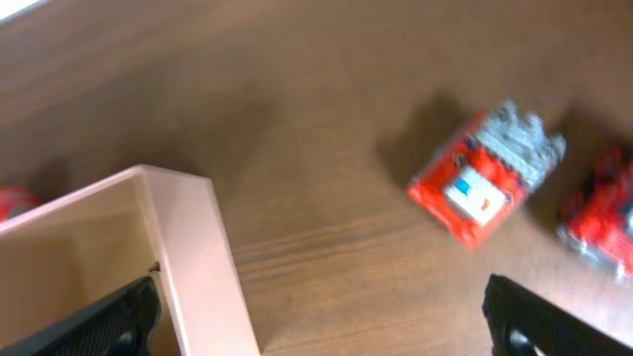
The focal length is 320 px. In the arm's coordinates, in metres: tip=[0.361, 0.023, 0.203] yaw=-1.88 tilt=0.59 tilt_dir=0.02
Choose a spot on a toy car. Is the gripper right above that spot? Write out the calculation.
Toy car: at (493, 164)
Where the gripper would land: (362, 241)
Offset right in the image ≈ 0.096 m
Offset up in the image ≈ 0.059 m
Image right, in the arm's axes = (cos(yaw), sin(yaw)) = (cos(-1.88), sin(-1.88)) = (-0.304, -0.953)
Image up, in the arm's axes = (-sin(yaw), cos(yaw)) = (0.953, -0.304)
Move = offset right × image right + offset up × image up = 0.096 × (-0.304, -0.953) + 0.059 × (0.953, -0.304) = (0.027, -0.109) m
Target = tip + move = (0.361, 0.023) + (0.027, -0.109) = (0.388, -0.086) m
Length of the move = √(0.027² + (-0.109)²) = 0.112 m
Lined up (within 0.02 m)? 0.112 ≥ 0.02, so no
